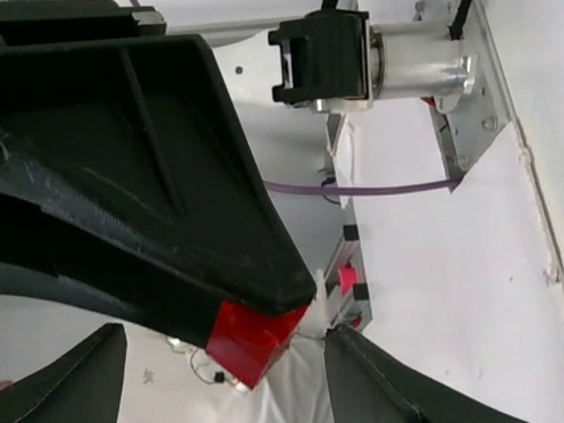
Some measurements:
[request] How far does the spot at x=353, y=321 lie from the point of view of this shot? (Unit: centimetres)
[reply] 96.6 centimetres
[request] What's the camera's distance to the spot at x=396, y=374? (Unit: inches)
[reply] 4.0 inches
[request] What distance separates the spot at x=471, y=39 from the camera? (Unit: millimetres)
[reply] 463 millimetres
